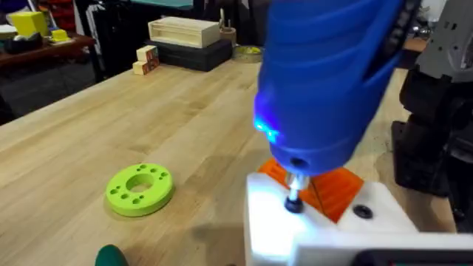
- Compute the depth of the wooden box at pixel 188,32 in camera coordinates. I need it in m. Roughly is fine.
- That's 0.77 m.
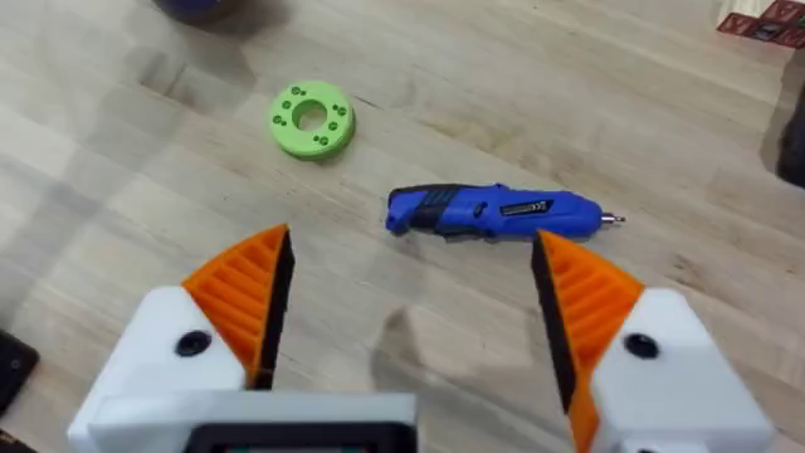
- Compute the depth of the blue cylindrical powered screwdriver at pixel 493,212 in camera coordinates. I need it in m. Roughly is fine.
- That's 0.43 m.
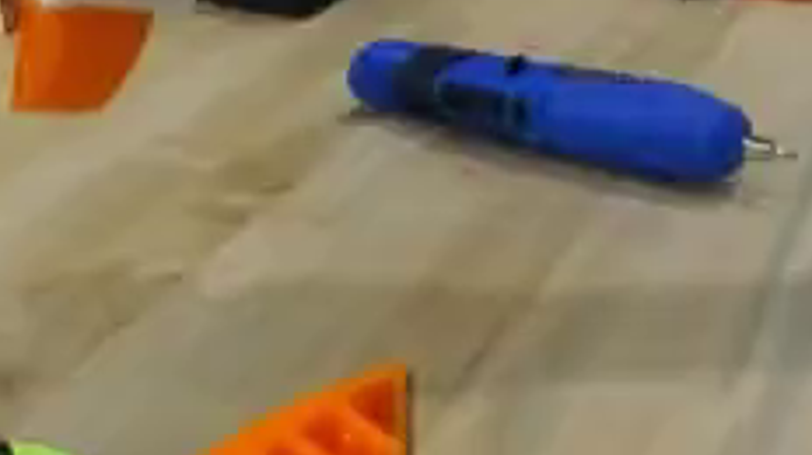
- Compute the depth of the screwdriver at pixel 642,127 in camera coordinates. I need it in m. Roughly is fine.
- That's 0.59 m.
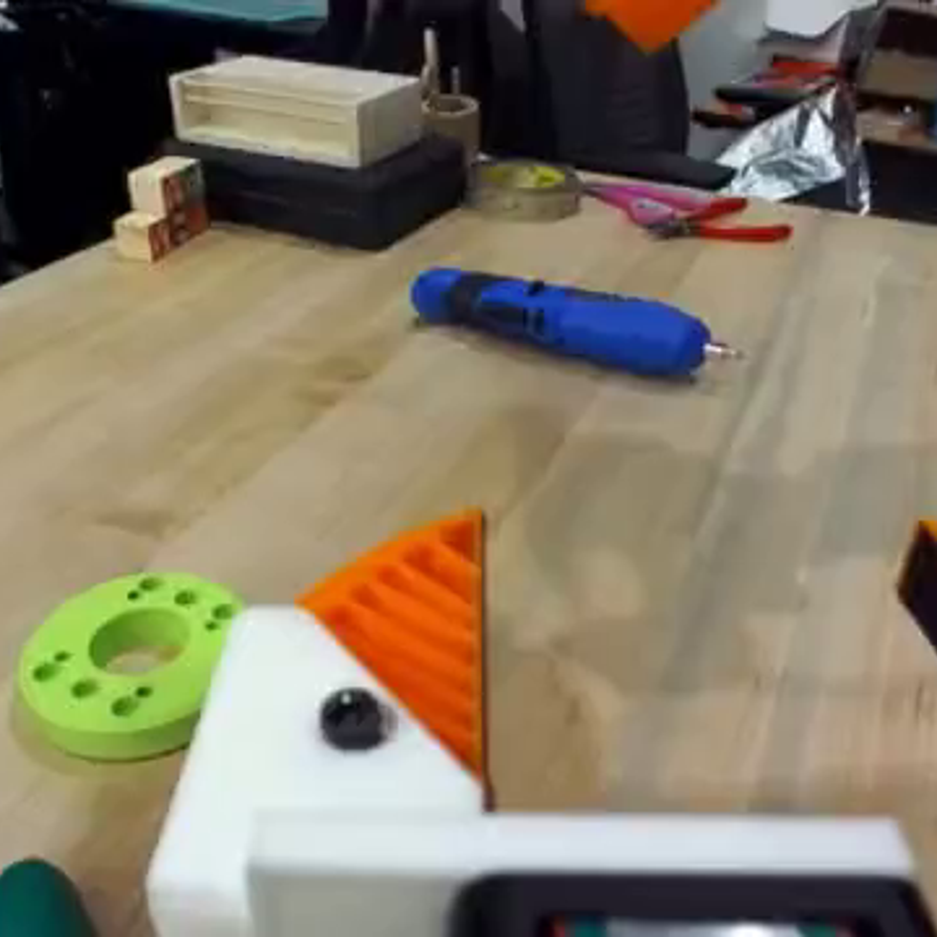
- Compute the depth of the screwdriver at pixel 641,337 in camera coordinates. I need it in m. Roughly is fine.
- That's 0.59 m.
